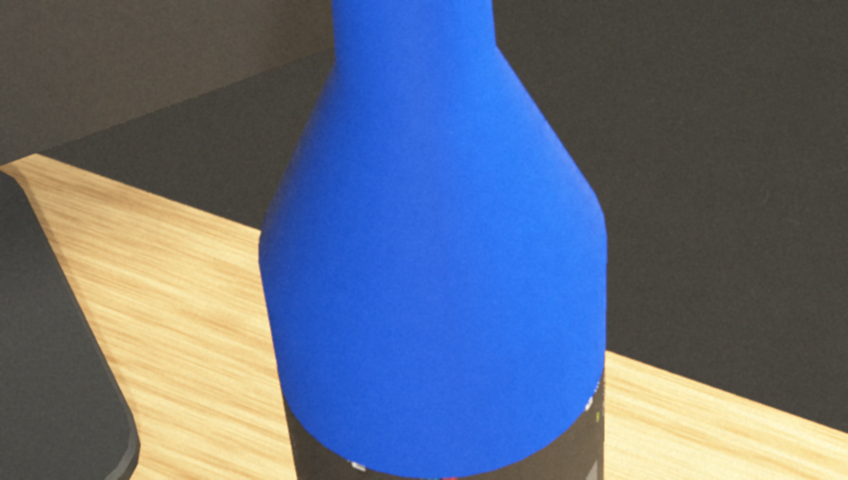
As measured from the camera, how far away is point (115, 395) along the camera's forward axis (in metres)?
0.620

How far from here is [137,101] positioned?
60.7cm

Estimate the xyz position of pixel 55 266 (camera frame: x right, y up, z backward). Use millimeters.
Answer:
(-128, -9, -663)

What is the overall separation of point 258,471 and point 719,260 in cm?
119.4

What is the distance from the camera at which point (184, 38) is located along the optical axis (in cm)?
59.9

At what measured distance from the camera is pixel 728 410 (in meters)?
0.613

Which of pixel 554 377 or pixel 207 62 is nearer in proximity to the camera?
pixel 554 377

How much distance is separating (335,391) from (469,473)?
0.118 ft

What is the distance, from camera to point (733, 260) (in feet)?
5.756

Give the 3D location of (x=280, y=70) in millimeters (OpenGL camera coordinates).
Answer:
(-149, 176, -1979)

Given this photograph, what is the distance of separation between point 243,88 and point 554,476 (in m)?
1.563

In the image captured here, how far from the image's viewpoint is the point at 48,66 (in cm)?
58.2

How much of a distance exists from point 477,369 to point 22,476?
10.02 inches

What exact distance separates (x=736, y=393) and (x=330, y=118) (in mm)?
1308

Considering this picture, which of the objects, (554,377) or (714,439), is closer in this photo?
(554,377)

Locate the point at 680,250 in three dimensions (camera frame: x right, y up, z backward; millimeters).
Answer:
(237, -10, -1767)

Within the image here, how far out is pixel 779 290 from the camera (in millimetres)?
1725

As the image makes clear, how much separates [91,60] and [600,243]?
235 mm

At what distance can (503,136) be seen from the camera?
37.8cm

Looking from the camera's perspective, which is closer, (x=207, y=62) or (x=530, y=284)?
(x=530, y=284)

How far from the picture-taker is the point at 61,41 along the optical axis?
0.578 m
